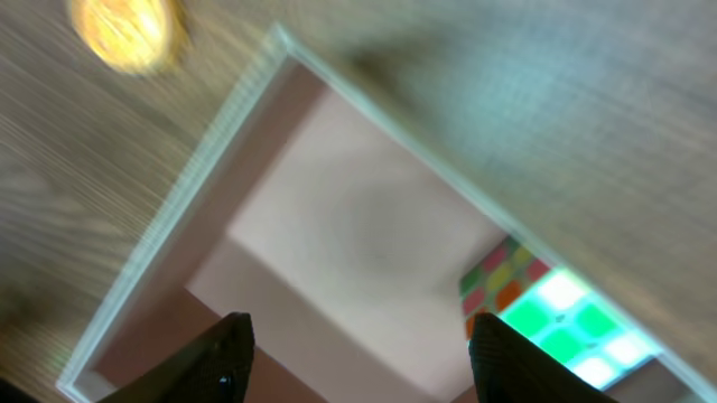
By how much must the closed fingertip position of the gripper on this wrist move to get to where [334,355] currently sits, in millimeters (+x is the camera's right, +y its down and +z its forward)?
(-14, 72, 154)

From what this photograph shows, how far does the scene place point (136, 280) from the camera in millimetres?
144

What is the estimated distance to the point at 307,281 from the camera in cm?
23.6

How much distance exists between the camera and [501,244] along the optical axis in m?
0.204

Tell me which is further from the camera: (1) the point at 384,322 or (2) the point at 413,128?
(1) the point at 384,322

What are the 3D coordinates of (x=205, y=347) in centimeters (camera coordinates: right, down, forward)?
(-3.0, 2.9, 7.2)

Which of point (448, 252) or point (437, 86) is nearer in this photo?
point (437, 86)

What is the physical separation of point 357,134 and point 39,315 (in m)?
0.300

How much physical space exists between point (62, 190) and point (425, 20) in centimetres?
26.5

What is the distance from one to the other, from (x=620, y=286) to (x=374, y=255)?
139mm

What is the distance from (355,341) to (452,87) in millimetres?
170

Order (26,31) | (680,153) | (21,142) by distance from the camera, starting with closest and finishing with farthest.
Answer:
(680,153) < (26,31) < (21,142)

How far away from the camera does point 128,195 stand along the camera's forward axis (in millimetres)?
244

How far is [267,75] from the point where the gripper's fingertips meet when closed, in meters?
0.080

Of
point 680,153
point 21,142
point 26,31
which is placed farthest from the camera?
point 21,142

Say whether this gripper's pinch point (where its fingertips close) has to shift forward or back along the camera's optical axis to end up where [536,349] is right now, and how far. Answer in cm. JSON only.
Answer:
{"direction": "back", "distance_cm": 2.4}

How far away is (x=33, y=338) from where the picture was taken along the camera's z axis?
0.300m

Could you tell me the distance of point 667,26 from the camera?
0.167 m

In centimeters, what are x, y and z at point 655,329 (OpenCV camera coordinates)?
(17.1, 7.4, 20.5)

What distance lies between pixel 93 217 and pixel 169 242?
6.11 inches

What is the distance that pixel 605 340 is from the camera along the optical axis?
151 mm

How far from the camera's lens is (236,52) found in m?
0.205

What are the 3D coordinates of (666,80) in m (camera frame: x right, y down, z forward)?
(0.149, -0.057, 0.172)

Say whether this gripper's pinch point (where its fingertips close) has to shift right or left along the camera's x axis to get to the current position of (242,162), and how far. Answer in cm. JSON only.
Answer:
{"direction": "left", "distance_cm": 5.0}

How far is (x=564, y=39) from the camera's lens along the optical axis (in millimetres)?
175

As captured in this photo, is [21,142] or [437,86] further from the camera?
[21,142]

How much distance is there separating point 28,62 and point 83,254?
0.438 ft
